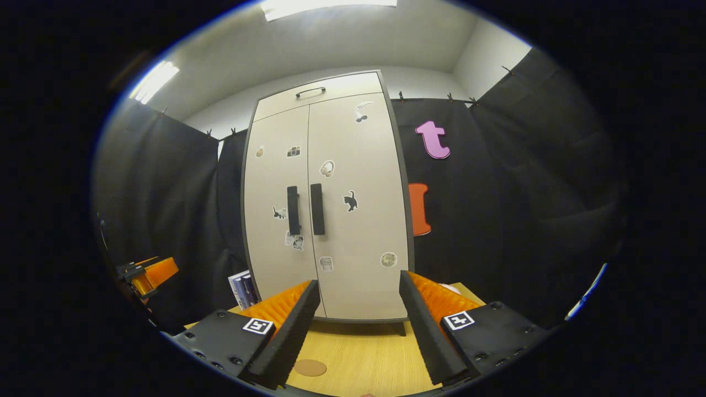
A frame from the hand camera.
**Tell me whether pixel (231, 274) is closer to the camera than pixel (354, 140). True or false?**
False

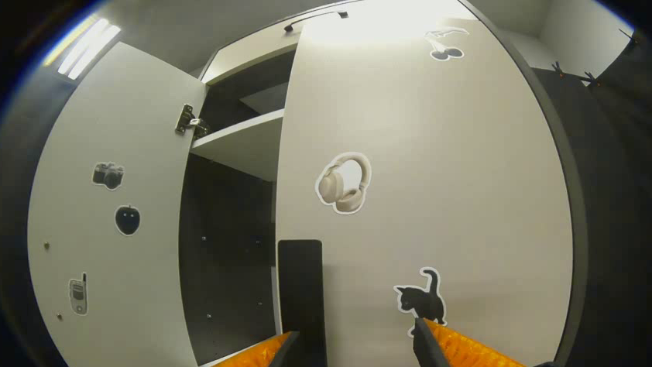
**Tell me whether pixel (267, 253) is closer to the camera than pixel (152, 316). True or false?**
False

